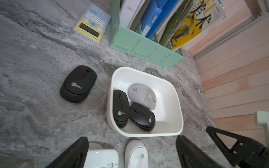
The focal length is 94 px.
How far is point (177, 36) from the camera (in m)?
0.419
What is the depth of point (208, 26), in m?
0.334
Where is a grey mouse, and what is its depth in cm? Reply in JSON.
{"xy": [143, 96], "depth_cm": 28.9}
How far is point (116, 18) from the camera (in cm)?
30.2
